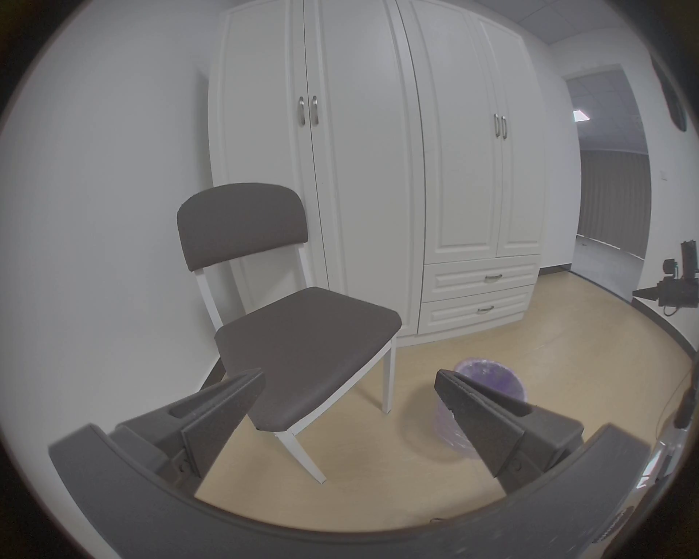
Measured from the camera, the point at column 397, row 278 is 769 mm away.
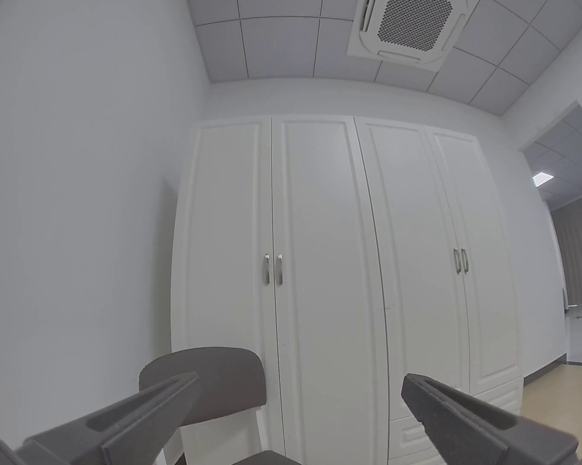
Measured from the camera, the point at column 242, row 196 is 884 mm away.
